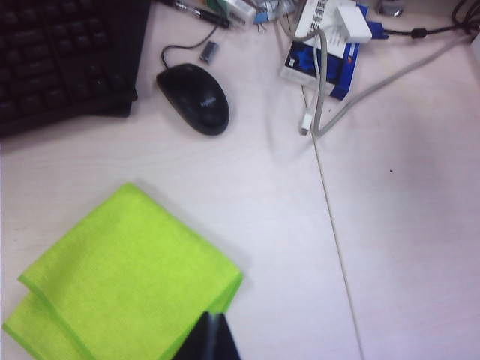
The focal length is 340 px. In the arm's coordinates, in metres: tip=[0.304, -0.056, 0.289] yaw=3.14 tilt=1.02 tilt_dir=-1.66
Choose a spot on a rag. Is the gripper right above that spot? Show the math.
Rag: pixel (124, 281)
Spot straight below the gripper: (193, 353)
Error right in the image ≈ -0.071 m
Error up in the image ≈ 0.058 m
Image right, in the arm's axes = (cos(yaw), sin(yaw)) = (cos(3.14), sin(3.14)) = (-1.000, 0.002)
Image up, in the arm's axes = (-sin(yaw), cos(yaw)) = (-0.002, -1.000)
Move = error right * image right + error up * image up = -0.071 * (-1.000, 0.002) + 0.058 * (-0.002, -1.000) = (0.071, -0.058) m
Target = tip + move = (0.304, -0.056) + (0.071, -0.058) = (0.375, -0.114) m
Distance to move = sqrt(0.071^2 + (-0.058)^2) = 0.092 m
Lined up (within 0.02 m)? 0.092 >= 0.02, so no
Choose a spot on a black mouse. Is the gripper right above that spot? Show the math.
Black mouse: pixel (193, 98)
Spot straight below the gripper: (193, 353)
Error right in the image ≈ -0.026 m
Error up in the image ≈ 0.264 m
Image right, in the arm's axes = (cos(yaw), sin(yaw)) = (cos(3.14), sin(3.14)) = (-1.000, 0.002)
Image up, in the arm's axes = (-sin(yaw), cos(yaw)) = (-0.002, -1.000)
Move = error right * image right + error up * image up = -0.026 * (-1.000, 0.002) + 0.264 * (-0.002, -1.000) = (0.025, -0.264) m
Target = tip + move = (0.304, -0.056) + (0.025, -0.264) = (0.329, -0.320) m
Distance to move = sqrt(0.025^2 + (-0.264)^2) = 0.265 m
Lined up (within 0.02 m)? 0.265 >= 0.02, so no
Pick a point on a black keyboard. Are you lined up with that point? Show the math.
Black keyboard: pixel (64, 61)
Spot straight below the gripper: (193, 353)
Error right in the image ≈ -0.168 m
Error up in the image ≈ 0.279 m
Image right, in the arm's axes = (cos(yaw), sin(yaw)) = (cos(3.14), sin(3.14)) = (-1.000, 0.002)
Image up, in the arm's axes = (-sin(yaw), cos(yaw)) = (-0.002, -1.000)
Move = error right * image right + error up * image up = -0.168 * (-1.000, 0.002) + 0.279 * (-0.002, -1.000) = (0.167, -0.279) m
Target = tip + move = (0.304, -0.056) + (0.167, -0.279) = (0.471, -0.335) m
Distance to move = sqrt(0.167^2 + (-0.279)^2) = 0.325 m
Lined up (within 0.02 m)? 0.325 >= 0.02, so no
